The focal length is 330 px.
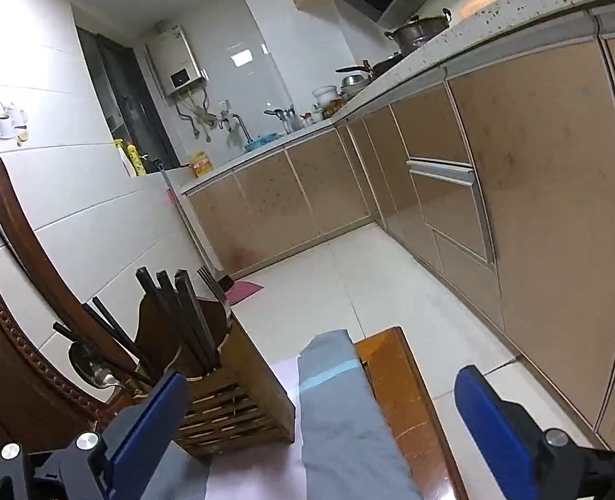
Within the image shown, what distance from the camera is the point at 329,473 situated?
9.69 inches

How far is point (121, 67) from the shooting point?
1998 mm

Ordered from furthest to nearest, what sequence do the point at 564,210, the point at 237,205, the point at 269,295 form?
1. the point at 237,205
2. the point at 269,295
3. the point at 564,210

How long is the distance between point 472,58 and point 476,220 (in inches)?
14.74

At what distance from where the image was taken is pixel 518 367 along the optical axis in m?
0.691

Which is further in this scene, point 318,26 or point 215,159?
point 215,159

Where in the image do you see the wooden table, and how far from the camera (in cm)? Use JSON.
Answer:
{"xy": [403, 412], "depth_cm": 28.5}

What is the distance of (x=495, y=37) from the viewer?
1.136 feet

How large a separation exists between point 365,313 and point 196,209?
1490mm

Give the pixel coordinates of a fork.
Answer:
(211, 279)

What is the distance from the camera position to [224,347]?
0.278 m

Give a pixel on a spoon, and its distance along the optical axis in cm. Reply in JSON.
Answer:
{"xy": [87, 364], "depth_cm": 26.5}

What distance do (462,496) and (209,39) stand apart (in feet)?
9.892

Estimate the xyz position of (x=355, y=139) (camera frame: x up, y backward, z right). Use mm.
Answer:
(590, -1660, 248)

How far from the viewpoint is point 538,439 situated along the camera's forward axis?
5.7cm

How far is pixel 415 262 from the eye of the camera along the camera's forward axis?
1.504 metres

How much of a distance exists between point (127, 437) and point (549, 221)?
57.7cm

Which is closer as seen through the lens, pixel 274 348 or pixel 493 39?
pixel 493 39

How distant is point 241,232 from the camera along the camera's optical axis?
229.7 cm

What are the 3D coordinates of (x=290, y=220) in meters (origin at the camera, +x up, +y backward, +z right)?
(0.205, -2.282, -0.117)
